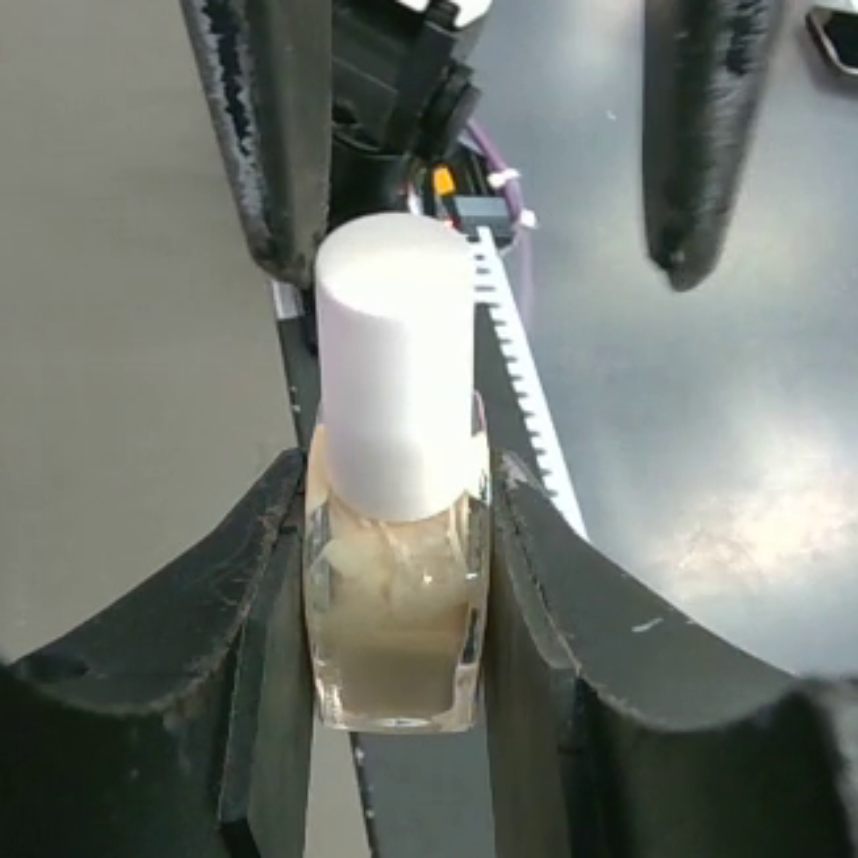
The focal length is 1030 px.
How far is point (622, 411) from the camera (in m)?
0.530
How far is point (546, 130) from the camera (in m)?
0.632
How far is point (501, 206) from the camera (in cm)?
58.3
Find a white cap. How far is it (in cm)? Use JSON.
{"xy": [393, 275], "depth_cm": 9.2}
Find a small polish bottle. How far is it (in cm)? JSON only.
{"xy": [398, 448], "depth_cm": 10.2}
